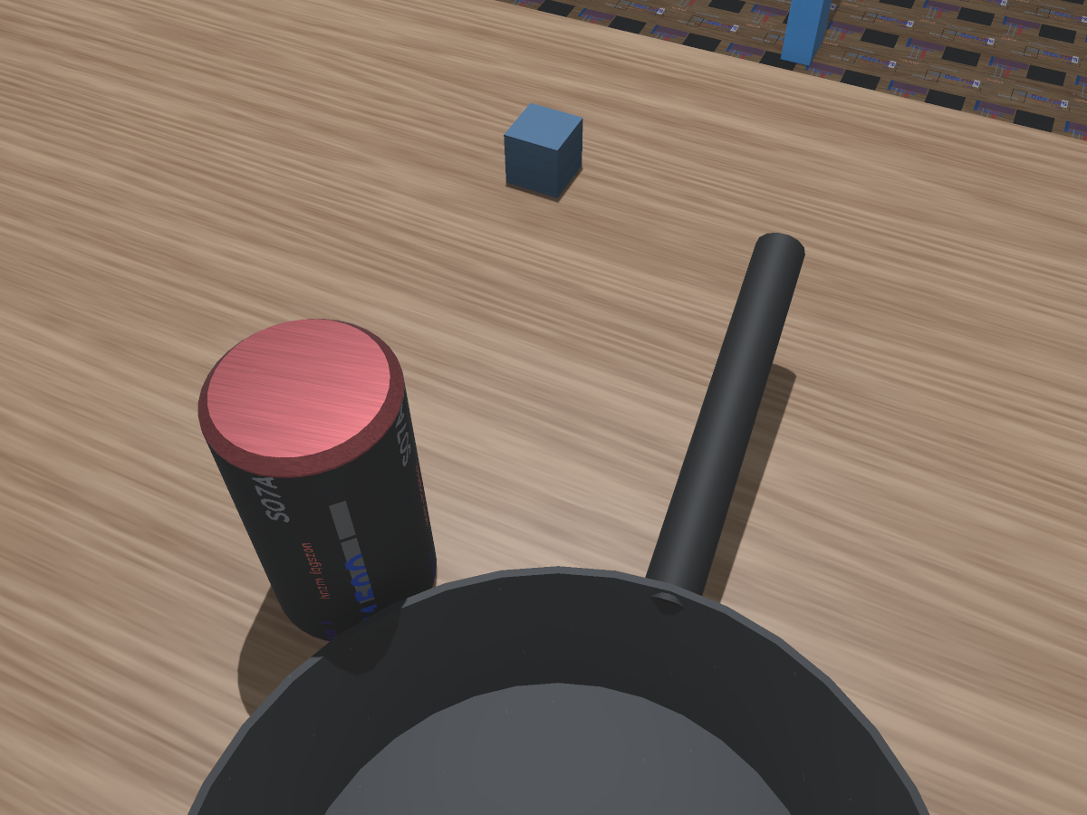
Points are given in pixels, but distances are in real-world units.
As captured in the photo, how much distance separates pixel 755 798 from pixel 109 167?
48.9 cm

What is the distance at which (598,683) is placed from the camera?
38.2 centimetres

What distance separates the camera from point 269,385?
323mm

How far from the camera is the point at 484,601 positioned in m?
0.368

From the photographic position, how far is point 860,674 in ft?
1.275

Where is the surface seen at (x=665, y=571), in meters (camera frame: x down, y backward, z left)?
(0.060, -0.367, -0.044)

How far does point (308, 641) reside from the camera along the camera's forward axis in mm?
400

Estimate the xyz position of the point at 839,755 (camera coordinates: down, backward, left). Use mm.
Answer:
(116, -337, -99)

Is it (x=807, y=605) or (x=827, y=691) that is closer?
(x=827, y=691)

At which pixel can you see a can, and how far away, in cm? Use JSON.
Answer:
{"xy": [322, 469], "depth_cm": 30.7}

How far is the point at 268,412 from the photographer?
0.316 metres

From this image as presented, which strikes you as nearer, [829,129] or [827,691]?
[827,691]

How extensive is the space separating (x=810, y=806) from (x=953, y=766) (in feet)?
0.200

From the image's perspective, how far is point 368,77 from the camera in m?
0.644

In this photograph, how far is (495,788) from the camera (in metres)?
0.359

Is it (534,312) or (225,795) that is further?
(534,312)

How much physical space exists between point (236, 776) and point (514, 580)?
113mm

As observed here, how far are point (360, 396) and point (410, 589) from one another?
0.100 m
